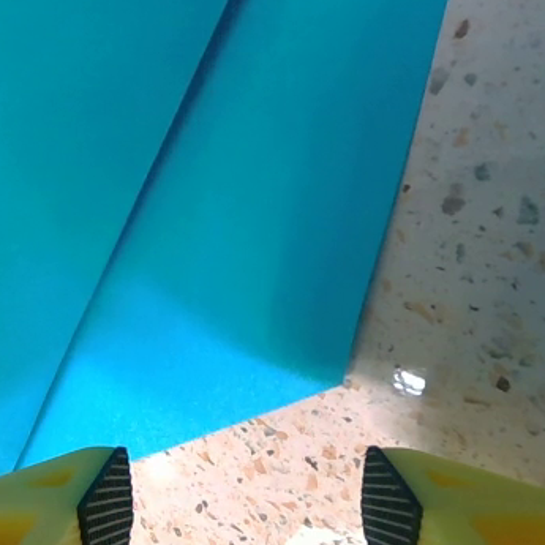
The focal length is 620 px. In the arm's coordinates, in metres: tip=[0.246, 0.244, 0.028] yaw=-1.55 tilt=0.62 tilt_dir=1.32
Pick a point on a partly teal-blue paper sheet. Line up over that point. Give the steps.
Partly teal-blue paper sheet: pixel (215, 319)
Going straight down, the gripper lands at: (319, 408)
Error right in the picture ≈ -0.022 m
Error up in the picture ≈ 0.013 m
Picture right, in the arm's axes = (cos(yaw), sin(yaw)) = (cos(-1.55), sin(-1.55)) = (0.021, -1.000)
Picture up, in the arm's axes = (-sin(yaw), cos(yaw)) = (1.000, 0.021)
Move = error right * picture right + error up * picture up = -0.022 * (0.021, -1.000) + 0.013 * (1.000, 0.021) = (0.013, 0.022) m
Goal = tip + move = (0.246, 0.244) + (0.013, 0.022) = (0.259, 0.266) m
Length of the move = sqrt(0.013^2 + 0.022^2) = 0.026 m
Lined up before the move (within 0.02 m)? 0.026 >= 0.02, so no
